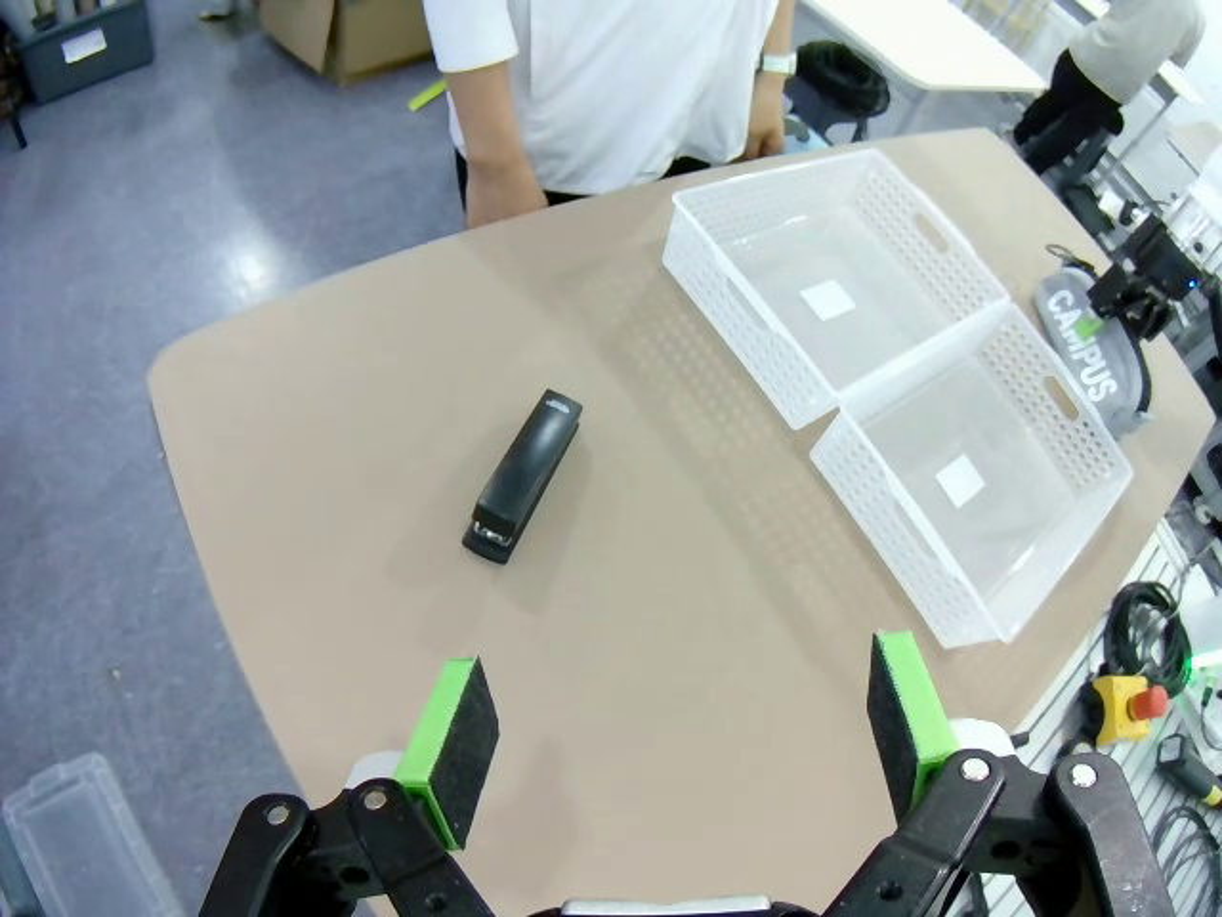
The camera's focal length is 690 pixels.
Along the viewing direction, how far away is the stapler? Answer in millimeters.
Answer: 420
Let me know the depth of the pouch. Answer in millimeters.
Answer: 663
What is the longest dimension of the stapler? Answer in millimeters.
Answer: 120
From this photo, how wide is the stapler? Answer in millimeters.
Answer: 33
Estimate the real-world distance between the stapler located at column 526, row 476 and the pouch located at column 1089, row 356. Answer in millimeters.
Answer: 666
